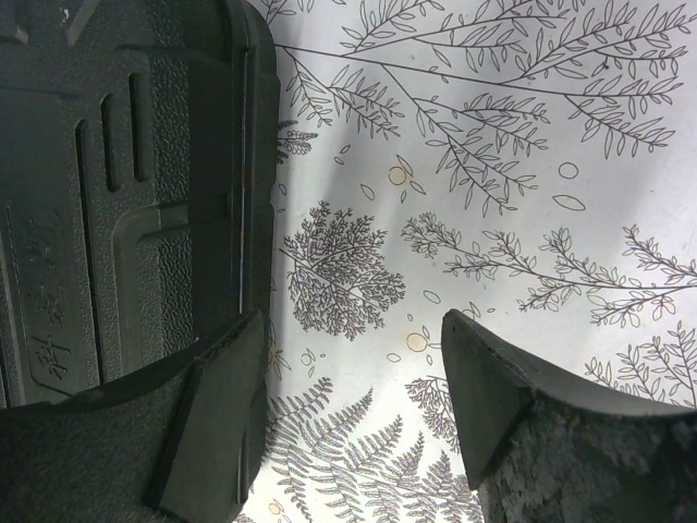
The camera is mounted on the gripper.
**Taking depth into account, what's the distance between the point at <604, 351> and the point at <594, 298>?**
2.2 cm

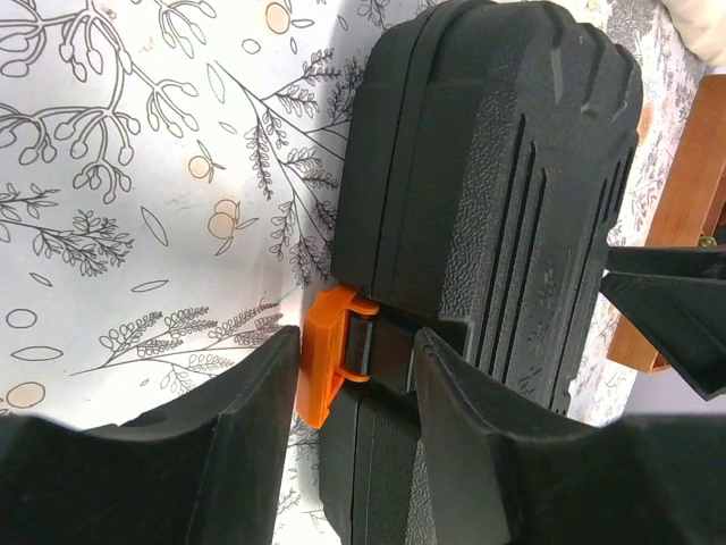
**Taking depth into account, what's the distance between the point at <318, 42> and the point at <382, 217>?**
6.5 cm

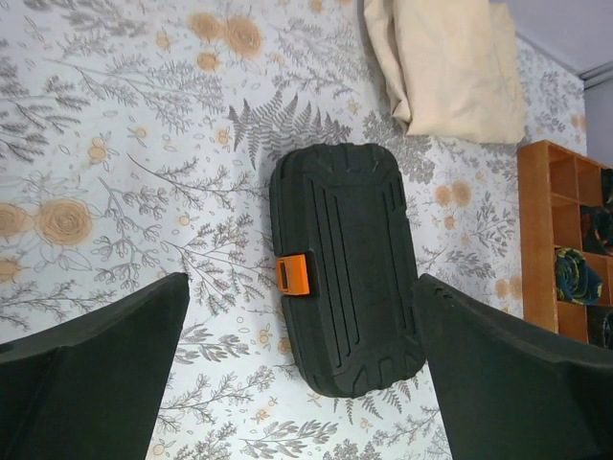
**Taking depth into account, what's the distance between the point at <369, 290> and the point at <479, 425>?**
26.6 cm

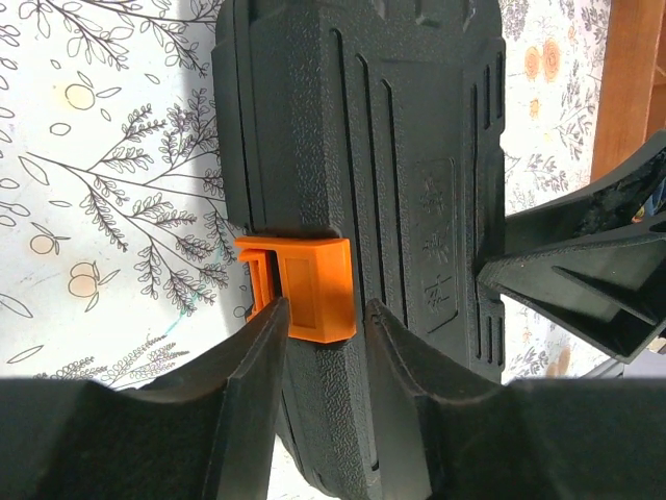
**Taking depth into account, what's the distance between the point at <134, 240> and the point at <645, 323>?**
23.0 cm

